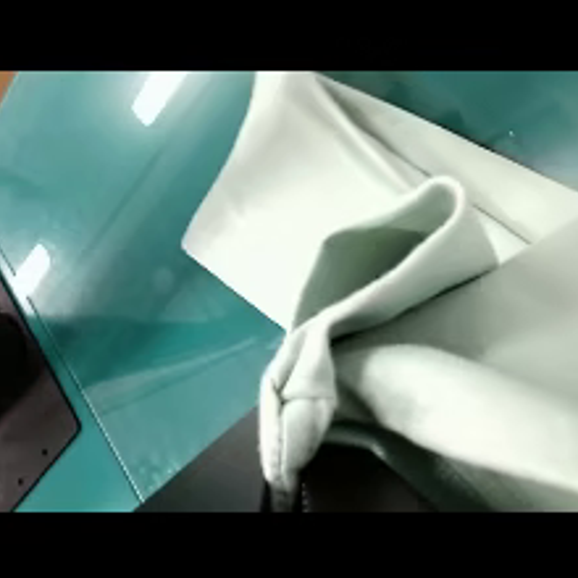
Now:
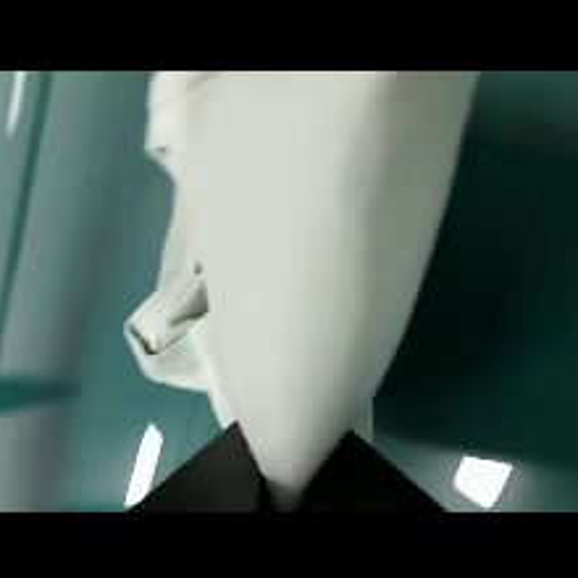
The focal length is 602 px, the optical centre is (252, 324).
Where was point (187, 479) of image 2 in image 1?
on the gripper
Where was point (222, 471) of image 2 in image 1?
on the gripper
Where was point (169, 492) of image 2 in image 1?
on the gripper
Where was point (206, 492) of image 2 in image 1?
on the gripper
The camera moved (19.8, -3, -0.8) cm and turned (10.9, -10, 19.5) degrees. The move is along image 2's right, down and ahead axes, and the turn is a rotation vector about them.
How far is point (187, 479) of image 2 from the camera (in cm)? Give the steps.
Match in image 1: it moves with the camera, so can't triangulate
Depth ≈ 11.7 cm
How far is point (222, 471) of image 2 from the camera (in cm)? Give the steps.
Match in image 1: it moves with the camera, so can't triangulate
Depth ≈ 12.3 cm
